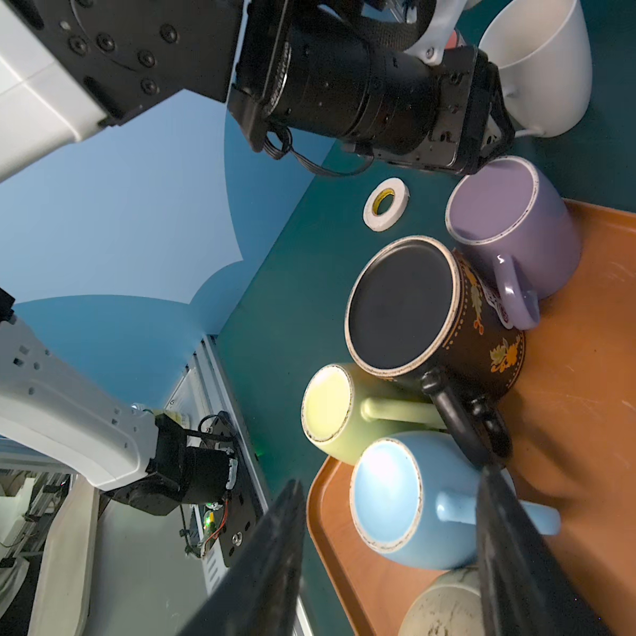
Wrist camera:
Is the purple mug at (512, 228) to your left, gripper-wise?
no

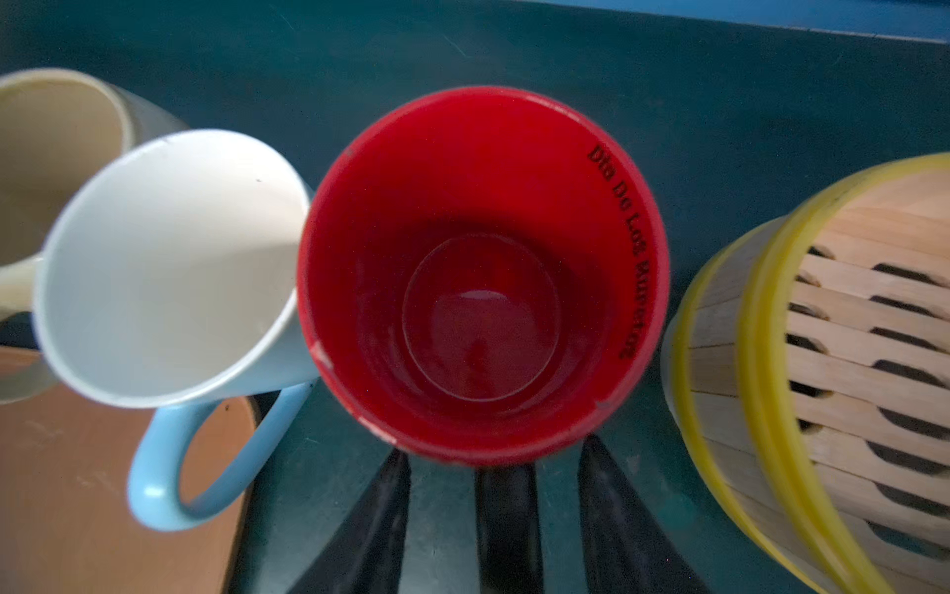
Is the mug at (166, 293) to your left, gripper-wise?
yes

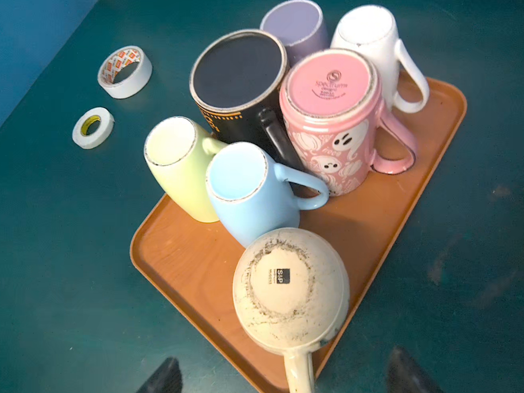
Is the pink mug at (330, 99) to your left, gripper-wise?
no

